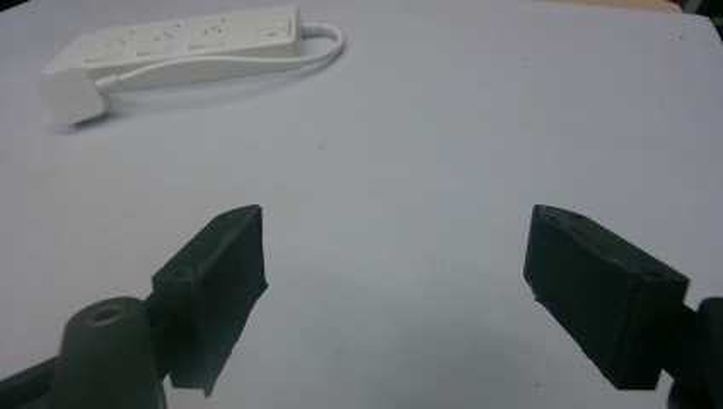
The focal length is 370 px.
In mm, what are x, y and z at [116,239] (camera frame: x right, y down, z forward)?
(-135, 20, 204)

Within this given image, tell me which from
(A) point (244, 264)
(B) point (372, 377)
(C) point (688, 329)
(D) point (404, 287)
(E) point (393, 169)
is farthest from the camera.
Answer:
(E) point (393, 169)

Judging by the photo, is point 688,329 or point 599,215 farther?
point 599,215

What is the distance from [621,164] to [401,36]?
220 millimetres

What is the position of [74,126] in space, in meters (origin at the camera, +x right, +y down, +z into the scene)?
(-0.225, -0.061, 0.289)

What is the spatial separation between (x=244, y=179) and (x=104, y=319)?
6.80 inches

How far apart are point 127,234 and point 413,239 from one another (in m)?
0.158

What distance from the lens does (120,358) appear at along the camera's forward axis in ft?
0.170

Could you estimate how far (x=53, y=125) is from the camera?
294 millimetres

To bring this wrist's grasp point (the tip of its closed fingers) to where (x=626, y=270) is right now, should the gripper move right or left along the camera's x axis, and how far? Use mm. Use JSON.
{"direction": "right", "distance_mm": 39}

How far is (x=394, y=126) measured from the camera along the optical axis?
25.1 centimetres

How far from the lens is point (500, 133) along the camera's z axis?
9.30 inches

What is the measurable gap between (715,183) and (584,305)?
18.5 cm

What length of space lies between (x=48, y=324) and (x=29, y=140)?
18.6 cm

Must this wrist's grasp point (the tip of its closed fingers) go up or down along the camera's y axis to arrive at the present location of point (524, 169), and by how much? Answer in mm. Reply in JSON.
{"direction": "up", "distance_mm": 26}

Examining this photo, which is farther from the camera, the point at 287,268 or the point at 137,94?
the point at 137,94

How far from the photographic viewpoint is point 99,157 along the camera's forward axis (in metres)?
0.258

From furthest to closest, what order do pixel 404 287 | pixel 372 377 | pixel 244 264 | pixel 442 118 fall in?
pixel 442 118 → pixel 404 287 → pixel 372 377 → pixel 244 264

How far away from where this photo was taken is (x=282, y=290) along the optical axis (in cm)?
17.3

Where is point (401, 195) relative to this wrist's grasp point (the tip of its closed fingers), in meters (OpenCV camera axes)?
(0.014, -0.012, 0.095)

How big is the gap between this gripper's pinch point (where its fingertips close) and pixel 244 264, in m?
0.046

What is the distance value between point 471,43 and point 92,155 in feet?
1.022

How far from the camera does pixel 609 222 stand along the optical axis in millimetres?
183

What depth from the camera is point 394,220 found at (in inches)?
7.70

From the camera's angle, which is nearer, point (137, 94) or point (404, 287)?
point (404, 287)

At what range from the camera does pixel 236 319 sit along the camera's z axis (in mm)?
80

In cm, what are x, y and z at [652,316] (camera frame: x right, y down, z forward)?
(5.1, 2.0, 6.4)
